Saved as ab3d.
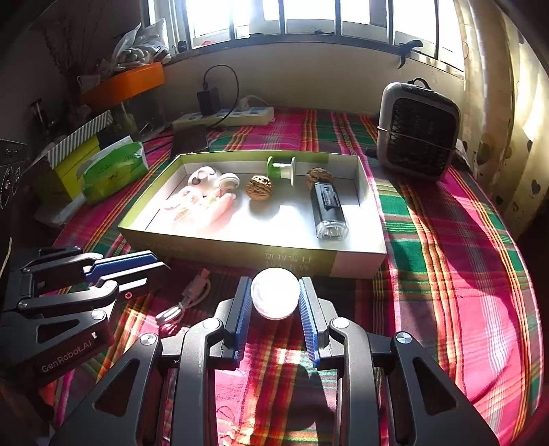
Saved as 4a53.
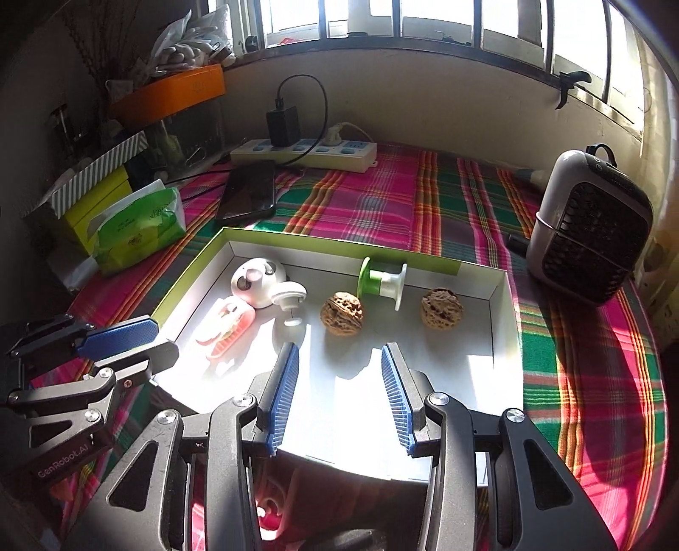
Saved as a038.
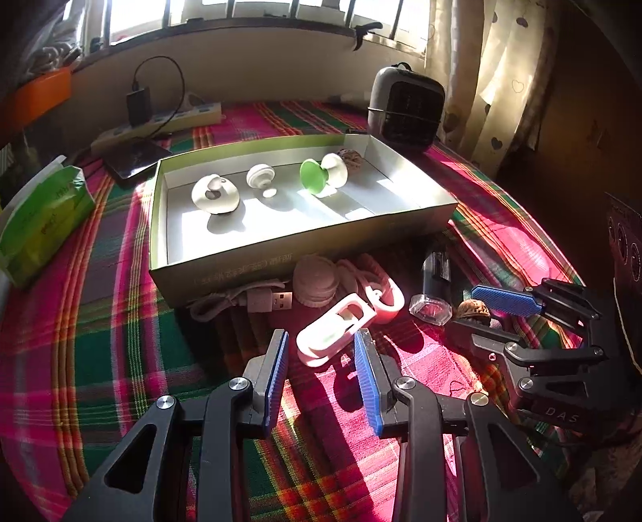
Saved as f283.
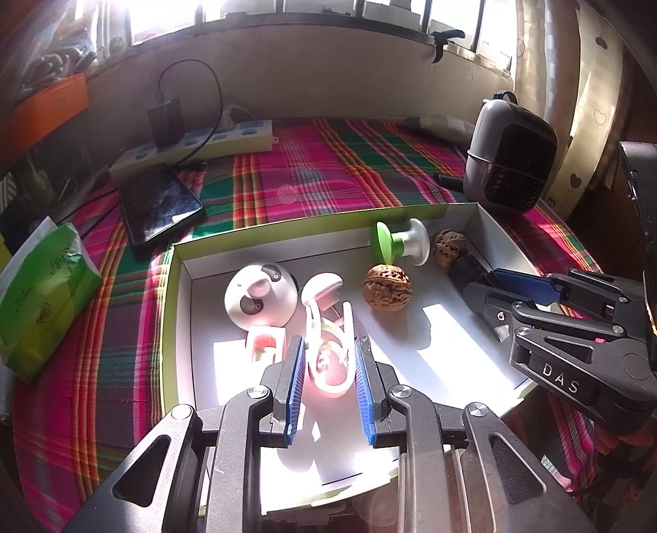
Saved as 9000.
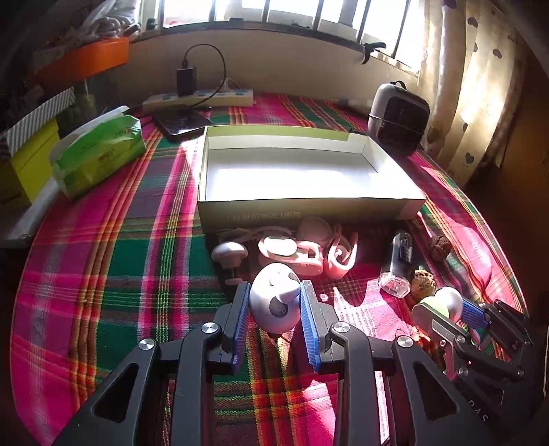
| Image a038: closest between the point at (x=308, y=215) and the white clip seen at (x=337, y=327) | The white clip seen at (x=337, y=327). |
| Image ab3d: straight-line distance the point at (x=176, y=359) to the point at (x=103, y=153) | 371 millimeters. |
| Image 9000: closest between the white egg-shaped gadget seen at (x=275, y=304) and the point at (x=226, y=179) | The white egg-shaped gadget seen at (x=275, y=304). |
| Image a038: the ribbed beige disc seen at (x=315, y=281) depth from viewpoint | 143 millimeters. |
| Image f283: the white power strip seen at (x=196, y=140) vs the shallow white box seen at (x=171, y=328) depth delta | 163 millimeters. |
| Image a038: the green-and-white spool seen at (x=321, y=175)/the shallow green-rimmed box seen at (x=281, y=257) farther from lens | The green-and-white spool. |
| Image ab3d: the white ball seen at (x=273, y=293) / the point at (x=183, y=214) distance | 159 millimeters. |
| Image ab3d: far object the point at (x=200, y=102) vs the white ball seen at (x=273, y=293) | The point at (x=200, y=102). |
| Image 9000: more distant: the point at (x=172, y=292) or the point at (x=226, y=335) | The point at (x=172, y=292). |
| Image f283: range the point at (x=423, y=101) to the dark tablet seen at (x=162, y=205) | 510 millimeters. |
